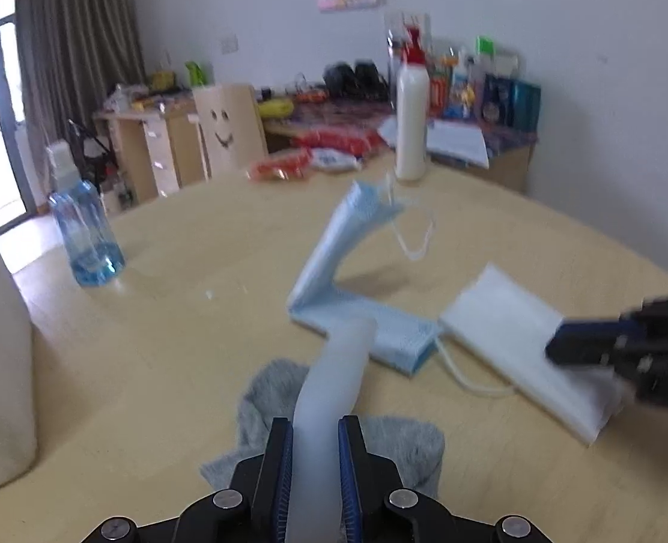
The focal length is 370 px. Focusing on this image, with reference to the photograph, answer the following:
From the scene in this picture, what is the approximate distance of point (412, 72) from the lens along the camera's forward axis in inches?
14.92

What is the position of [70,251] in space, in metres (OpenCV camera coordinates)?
(-0.221, -0.026, 0.257)

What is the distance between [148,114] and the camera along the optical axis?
1460 mm

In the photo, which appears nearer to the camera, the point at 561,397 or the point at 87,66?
the point at 561,397

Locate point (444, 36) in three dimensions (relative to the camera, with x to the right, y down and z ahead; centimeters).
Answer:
(34.8, -75.2, 96.0)

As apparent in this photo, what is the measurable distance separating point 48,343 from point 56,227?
9.418 ft

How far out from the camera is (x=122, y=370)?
7.70 inches

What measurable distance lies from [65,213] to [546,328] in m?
0.358

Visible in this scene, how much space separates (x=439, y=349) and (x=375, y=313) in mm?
44

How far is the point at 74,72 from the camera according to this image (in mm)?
2270

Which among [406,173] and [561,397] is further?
[406,173]

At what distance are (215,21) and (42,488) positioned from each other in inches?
90.56

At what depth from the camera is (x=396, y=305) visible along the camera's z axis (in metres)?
0.246

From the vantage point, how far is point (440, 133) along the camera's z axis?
69.7 centimetres

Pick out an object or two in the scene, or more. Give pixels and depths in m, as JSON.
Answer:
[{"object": "blue spray bottle", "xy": [86, 232], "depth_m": 0.257}, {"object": "crumpled grey sock", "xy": [394, 445], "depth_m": 0.143}, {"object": "pale foam strip", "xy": [331, 388], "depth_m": 0.128}, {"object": "round wooden table", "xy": [167, 347], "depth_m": 0.212}]

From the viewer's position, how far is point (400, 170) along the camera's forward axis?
43.7 centimetres

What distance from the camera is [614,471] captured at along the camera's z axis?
132 mm

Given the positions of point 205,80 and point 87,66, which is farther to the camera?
point 87,66
